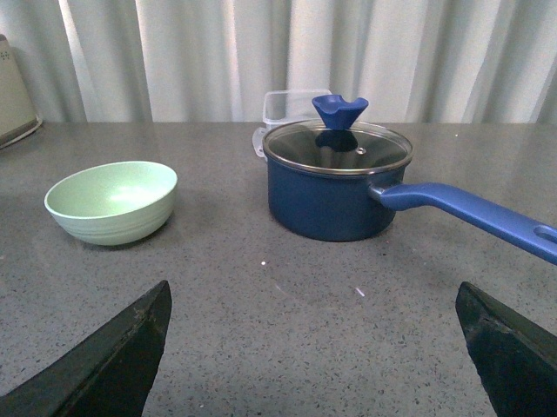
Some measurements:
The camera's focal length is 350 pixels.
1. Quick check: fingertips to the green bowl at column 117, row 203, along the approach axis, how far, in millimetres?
Roughly 304mm.
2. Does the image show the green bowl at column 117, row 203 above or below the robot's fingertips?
The green bowl at column 117, row 203 appears above the robot's fingertips in the image.
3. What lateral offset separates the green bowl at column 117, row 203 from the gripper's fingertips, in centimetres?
Something like 21.2cm to the left.
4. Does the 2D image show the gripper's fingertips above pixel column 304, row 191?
No.
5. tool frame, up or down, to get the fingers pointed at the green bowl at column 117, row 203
The gripper should go down.
